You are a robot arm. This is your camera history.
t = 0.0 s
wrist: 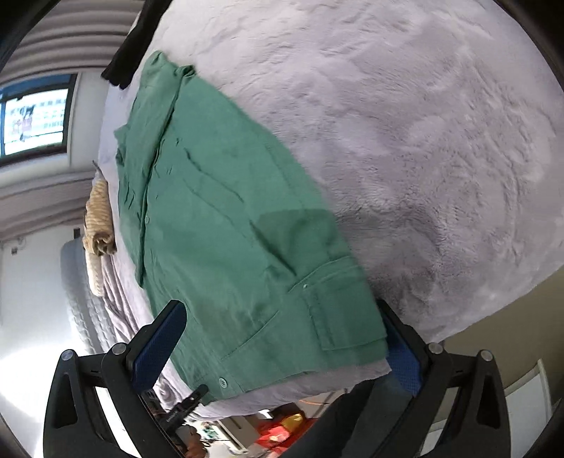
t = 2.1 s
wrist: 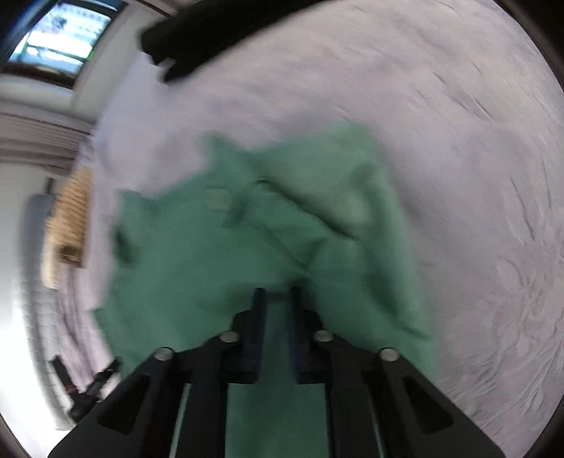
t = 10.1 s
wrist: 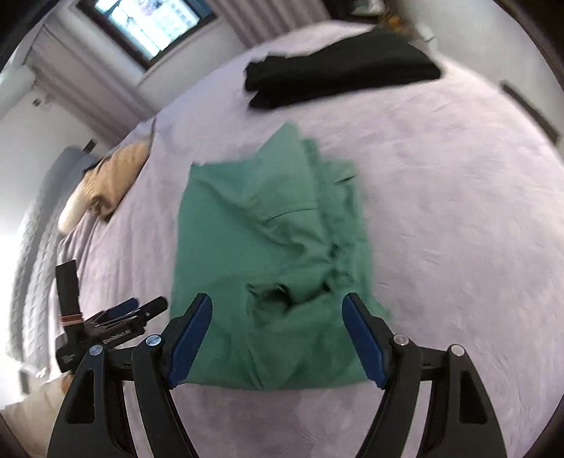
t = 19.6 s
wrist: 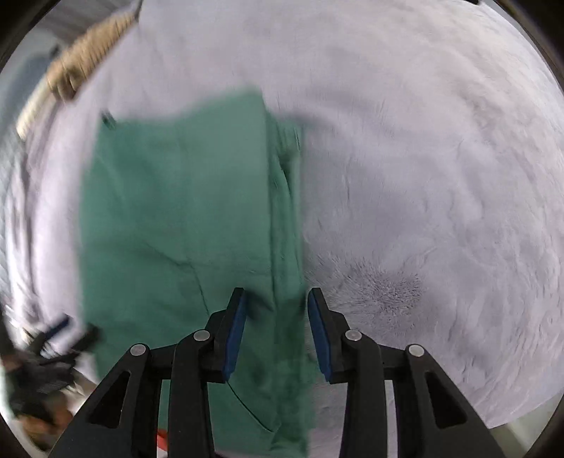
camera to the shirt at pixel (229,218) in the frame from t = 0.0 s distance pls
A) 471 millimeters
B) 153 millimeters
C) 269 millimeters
B) 153 millimeters
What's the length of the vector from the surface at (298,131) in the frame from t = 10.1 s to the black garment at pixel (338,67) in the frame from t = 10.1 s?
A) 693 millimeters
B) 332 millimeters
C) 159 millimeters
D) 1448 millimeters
C) 159 millimeters
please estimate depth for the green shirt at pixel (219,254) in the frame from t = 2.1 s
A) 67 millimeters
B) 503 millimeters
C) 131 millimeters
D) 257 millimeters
C) 131 millimeters
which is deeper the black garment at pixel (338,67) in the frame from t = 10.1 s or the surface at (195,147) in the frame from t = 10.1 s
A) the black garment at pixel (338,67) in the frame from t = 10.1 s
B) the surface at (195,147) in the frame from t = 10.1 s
B) the surface at (195,147) in the frame from t = 10.1 s
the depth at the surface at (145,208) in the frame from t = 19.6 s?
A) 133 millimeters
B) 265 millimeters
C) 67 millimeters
A) 133 millimeters
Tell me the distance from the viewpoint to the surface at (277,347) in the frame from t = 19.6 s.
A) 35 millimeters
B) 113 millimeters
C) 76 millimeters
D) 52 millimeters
B) 113 millimeters
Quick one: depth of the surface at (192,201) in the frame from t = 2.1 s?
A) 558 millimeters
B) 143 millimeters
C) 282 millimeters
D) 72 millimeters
B) 143 millimeters
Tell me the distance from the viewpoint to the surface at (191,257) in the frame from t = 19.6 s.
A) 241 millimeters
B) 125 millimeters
B) 125 millimeters
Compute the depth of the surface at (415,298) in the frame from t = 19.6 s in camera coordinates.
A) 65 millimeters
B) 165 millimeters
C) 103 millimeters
C) 103 millimeters
